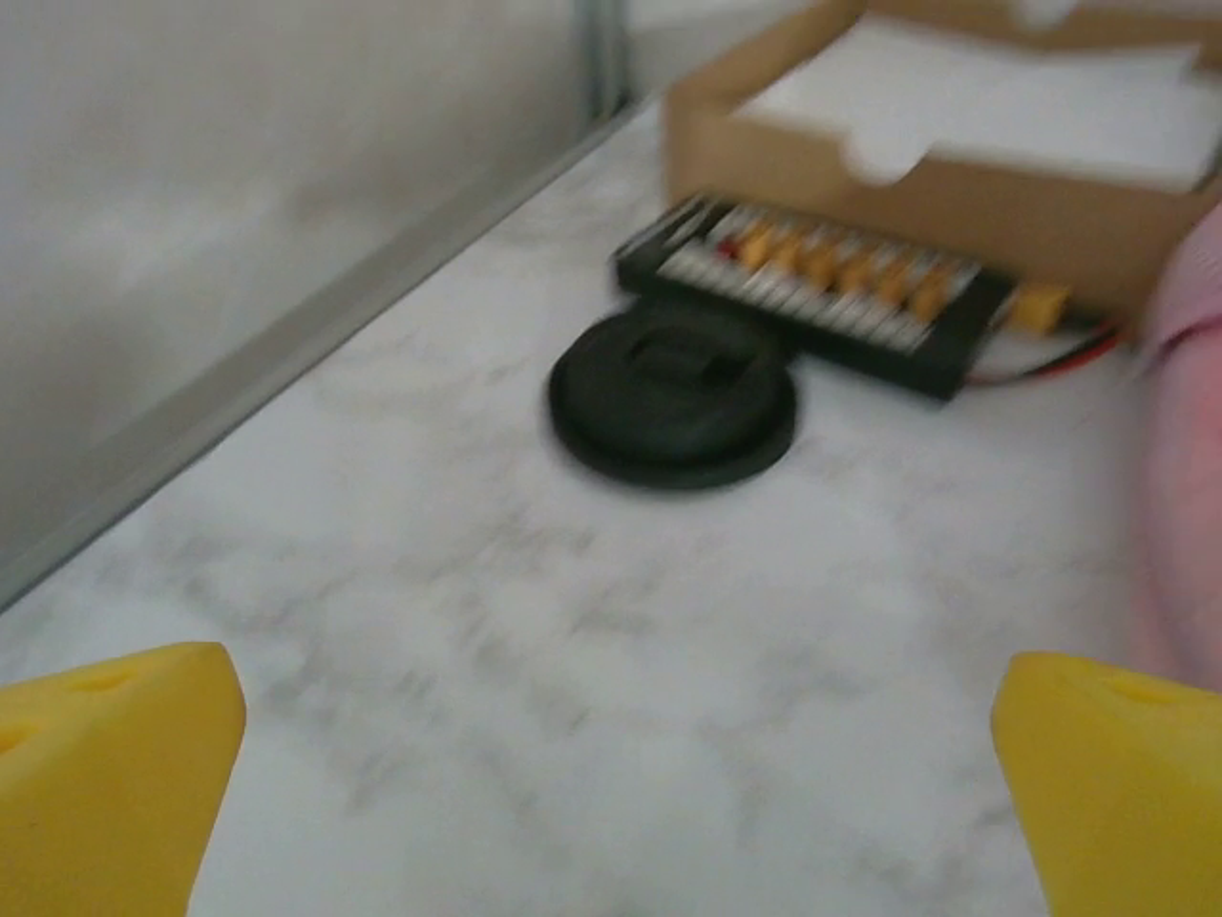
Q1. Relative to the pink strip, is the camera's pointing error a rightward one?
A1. no

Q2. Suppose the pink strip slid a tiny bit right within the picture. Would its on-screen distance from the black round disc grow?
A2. yes

